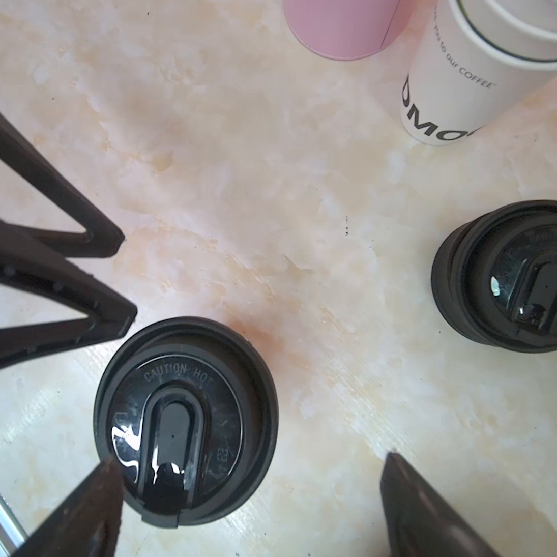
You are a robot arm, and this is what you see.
sideways offset of the black sip lid at (528, 265) from fingertips (cm; count right as positive) = 16.5
EE-frame vertical error the black sip lid at (528, 265) (cm; positive means up) = 0.3
the black sip lid at (528, 265) offset from the gripper tips along pointing direction (cm) = 11.9
